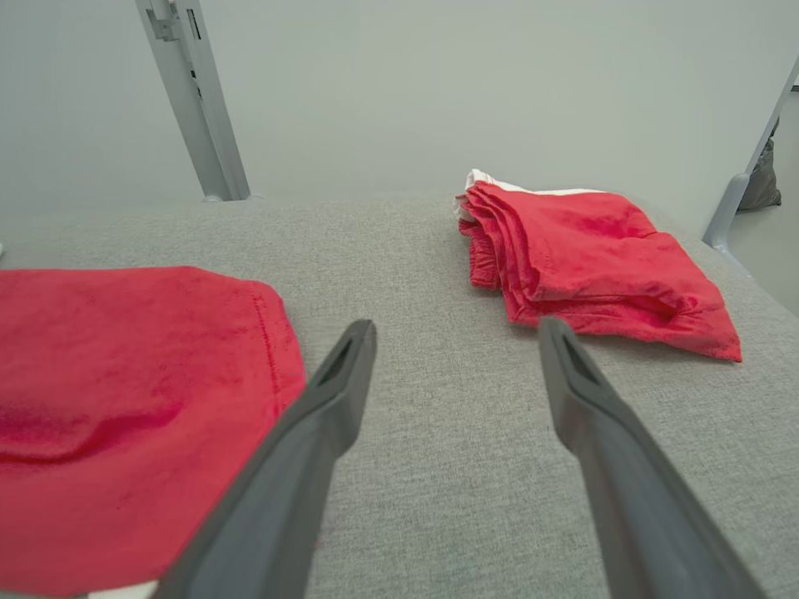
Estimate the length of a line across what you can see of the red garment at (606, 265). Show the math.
Real size ~ 15.6 cm
Edges: (470, 242), (711, 284)
Apparent size = sqrt((711 - 470)**2 + (284 - 242)**2) = 245 px
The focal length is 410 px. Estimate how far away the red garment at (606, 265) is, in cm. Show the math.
Distance from the camera = focal length * real size / apparent size = 410 * 15.6 / 245 = 26.1 cm
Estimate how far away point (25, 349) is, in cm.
18.0
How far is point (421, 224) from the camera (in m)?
0.355
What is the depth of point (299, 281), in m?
0.281
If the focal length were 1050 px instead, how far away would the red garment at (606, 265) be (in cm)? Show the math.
Distance from the camera = focal length * real size / apparent size = 1050 * 15.6 / 245 = 66.9 cm
